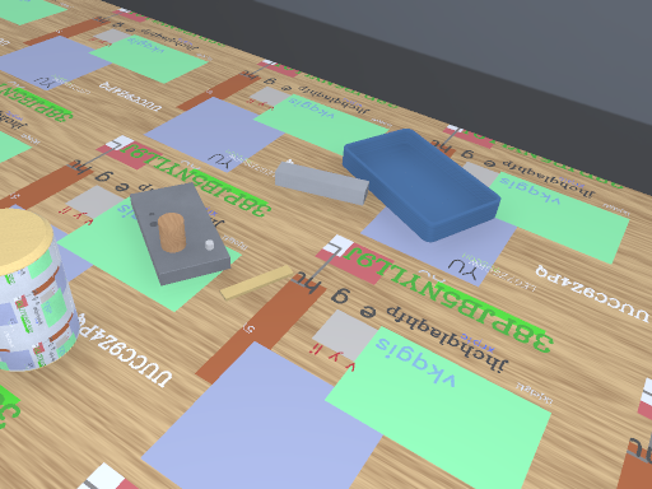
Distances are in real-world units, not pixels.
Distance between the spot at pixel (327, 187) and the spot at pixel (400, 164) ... 11.3 centimetres
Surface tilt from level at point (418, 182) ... 0°
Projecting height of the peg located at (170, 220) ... 2.9 centimetres
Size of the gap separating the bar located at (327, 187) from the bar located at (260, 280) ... 12.4 centimetres
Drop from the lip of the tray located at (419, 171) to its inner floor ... 2.0 centimetres
